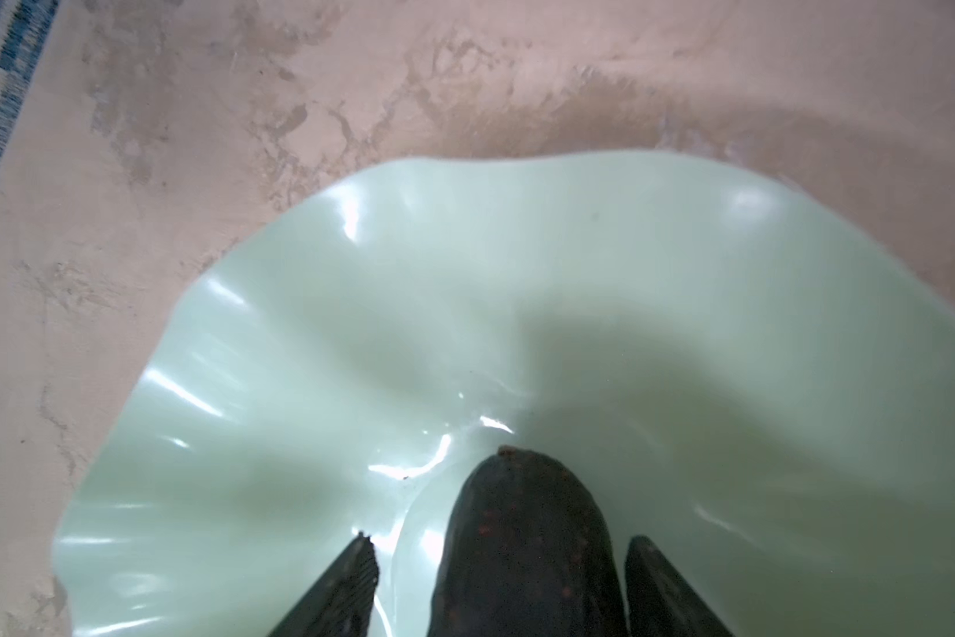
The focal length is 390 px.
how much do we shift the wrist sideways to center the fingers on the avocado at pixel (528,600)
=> It's 7 millimeters right.
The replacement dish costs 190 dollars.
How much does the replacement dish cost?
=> 190 dollars
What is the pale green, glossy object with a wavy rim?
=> It is a bowl.
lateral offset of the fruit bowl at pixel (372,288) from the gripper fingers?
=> Estimate: 31 millimeters left.
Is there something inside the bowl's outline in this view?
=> Yes, a dark rounded object can be seen there.
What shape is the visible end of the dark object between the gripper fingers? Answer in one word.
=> Rounded
